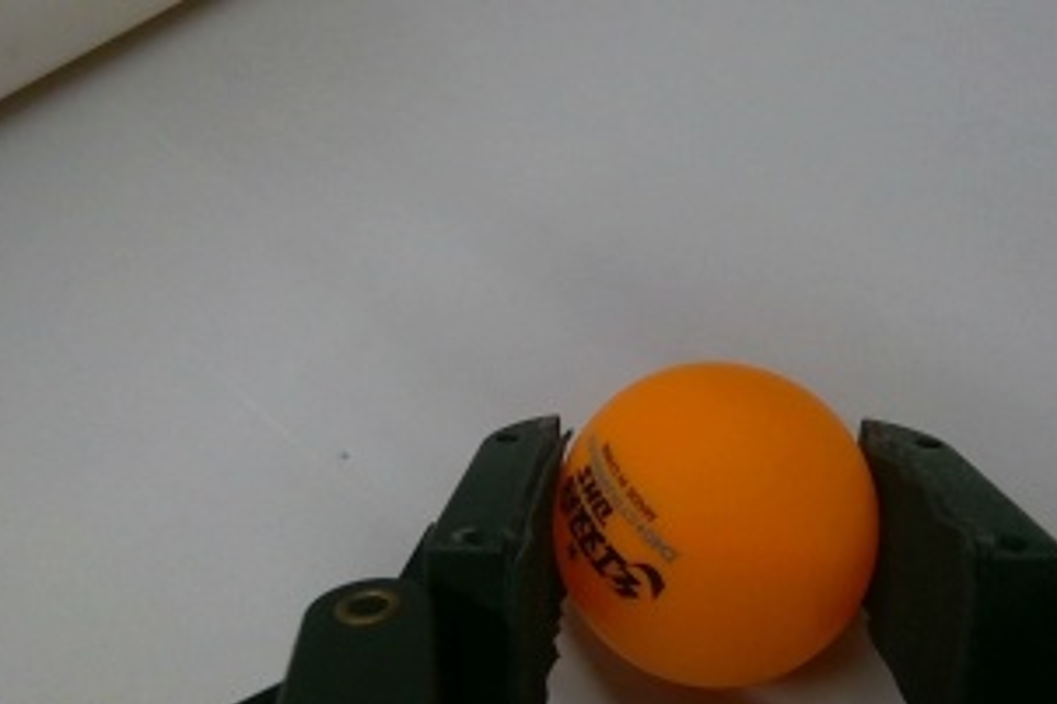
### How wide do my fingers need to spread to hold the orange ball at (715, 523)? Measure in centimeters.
The real width of the orange ball at (715, 523) is roughly 3.1 cm.

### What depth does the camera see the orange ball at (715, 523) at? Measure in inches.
The distance between the lens and the orange ball at (715, 523) is 2.6 in.

